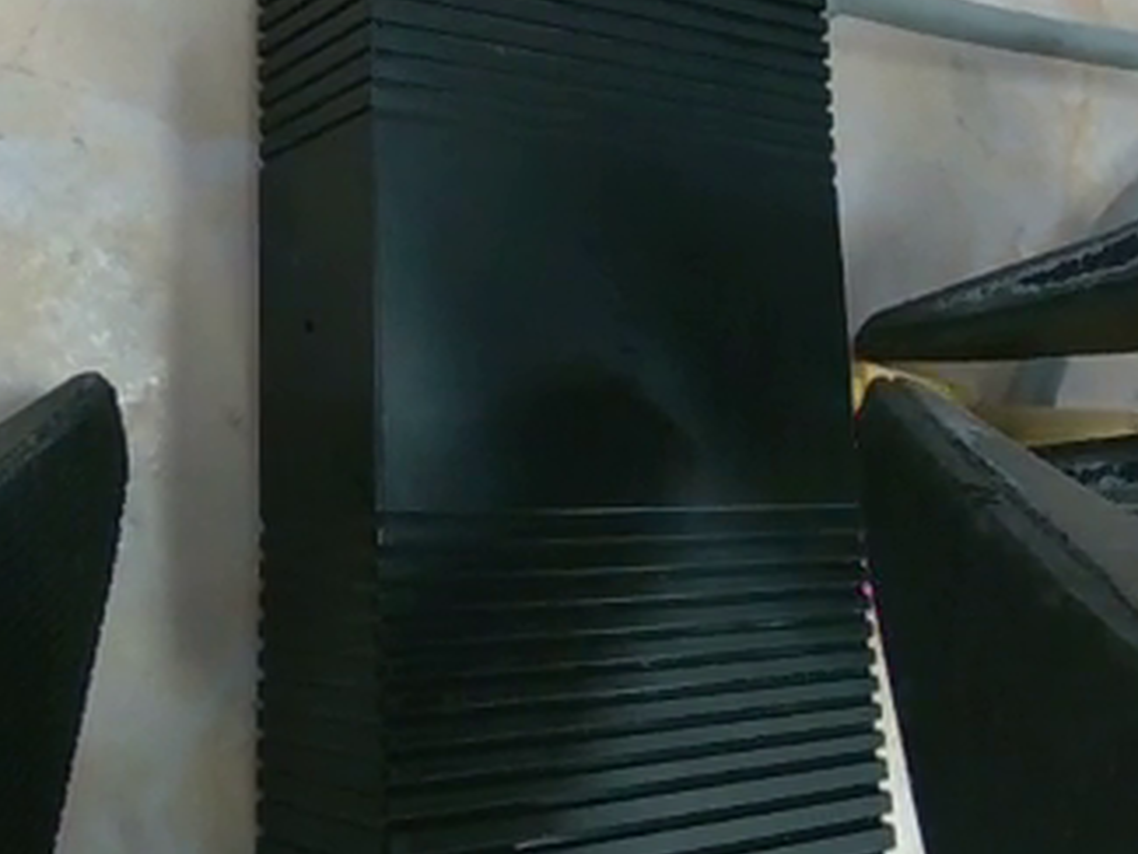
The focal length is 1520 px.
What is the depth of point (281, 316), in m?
0.160
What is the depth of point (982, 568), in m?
0.112
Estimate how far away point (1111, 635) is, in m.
0.089
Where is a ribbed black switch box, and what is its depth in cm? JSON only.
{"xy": [569, 750], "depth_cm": 14.7}
